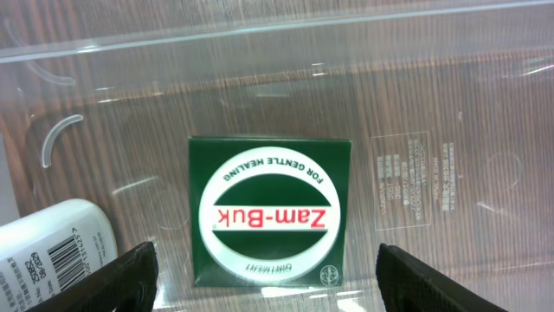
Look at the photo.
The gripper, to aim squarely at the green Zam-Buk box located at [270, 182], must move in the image up.
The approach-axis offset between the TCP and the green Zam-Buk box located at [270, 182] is 24 millimeters.
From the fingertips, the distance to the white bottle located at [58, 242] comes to 85 millimeters.
